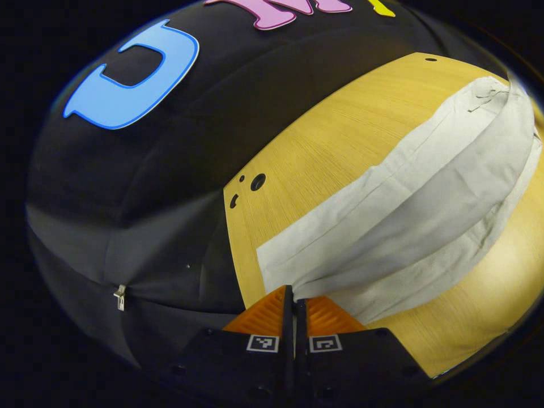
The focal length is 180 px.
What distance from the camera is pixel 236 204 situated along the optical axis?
0.52 metres

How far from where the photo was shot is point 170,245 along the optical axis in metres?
0.53

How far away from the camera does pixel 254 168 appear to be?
1.820ft

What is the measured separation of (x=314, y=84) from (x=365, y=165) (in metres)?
0.38

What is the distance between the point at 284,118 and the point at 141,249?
67.7 cm

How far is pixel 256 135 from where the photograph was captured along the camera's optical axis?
1.733 feet

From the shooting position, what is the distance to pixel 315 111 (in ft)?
1.62

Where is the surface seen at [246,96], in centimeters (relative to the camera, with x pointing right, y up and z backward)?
(-7.8, 32.0, -39.9)

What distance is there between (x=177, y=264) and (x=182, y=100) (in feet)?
1.83

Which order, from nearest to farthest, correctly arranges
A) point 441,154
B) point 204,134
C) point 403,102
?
point 441,154, point 403,102, point 204,134

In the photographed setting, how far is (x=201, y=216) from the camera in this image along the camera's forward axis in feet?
1.97

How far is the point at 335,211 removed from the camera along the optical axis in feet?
0.89

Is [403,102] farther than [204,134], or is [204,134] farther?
[204,134]

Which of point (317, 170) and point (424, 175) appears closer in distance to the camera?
point (424, 175)

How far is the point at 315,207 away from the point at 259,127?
0.36 meters

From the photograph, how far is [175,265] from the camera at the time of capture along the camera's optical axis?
1.732 ft

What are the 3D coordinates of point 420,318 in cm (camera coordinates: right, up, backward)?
(16.0, -14.8, -11.0)

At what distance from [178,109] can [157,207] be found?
362 millimetres

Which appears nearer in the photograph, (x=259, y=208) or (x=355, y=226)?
(x=355, y=226)

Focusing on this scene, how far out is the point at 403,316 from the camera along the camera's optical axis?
127 millimetres

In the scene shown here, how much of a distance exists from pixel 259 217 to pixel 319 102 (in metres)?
0.47

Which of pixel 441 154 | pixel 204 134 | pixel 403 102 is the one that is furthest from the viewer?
pixel 204 134

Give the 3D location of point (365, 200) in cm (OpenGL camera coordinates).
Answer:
(13.7, 0.6, -24.0)
